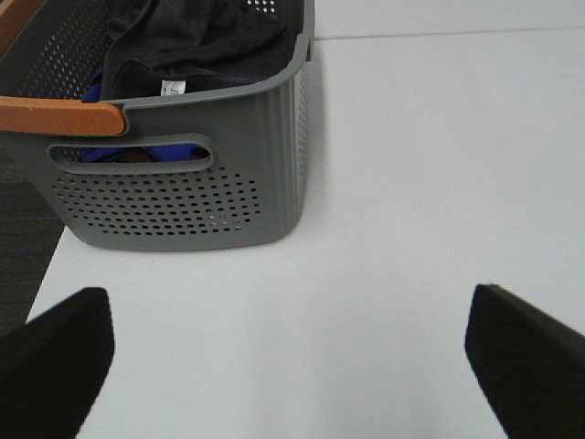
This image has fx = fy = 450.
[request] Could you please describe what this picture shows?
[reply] A grey perforated basket holding dark and blue fabric stands on a mostly empty white surface, with two dark gripper fingers at the lower edges.
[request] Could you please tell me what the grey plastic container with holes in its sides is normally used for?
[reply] It is normally used for holding and carrying things such as laundry.
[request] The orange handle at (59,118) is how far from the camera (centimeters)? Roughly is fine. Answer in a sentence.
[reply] In camera coordinates, the orange handle at (59,118) has a depth of 30 cm.
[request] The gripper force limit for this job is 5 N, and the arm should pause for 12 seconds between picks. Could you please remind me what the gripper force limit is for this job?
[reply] The gripper force limit for this job is 5 N.
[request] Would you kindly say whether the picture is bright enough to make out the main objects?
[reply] Yes, the picture is bright enough to make out the main objects clearly.
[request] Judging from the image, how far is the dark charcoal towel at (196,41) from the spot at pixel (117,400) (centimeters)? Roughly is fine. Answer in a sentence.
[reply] The vector from the dark charcoal towel at (196,41) to the spot at pixel (117,400) has a length of 38 cm.
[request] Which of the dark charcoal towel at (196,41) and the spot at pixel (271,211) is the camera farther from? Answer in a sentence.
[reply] Checking the dark charcoal towel at (196,41) against the spot at pixel (271,211), the farther from the camera turns out to be the dark charcoal towel at (196,41).
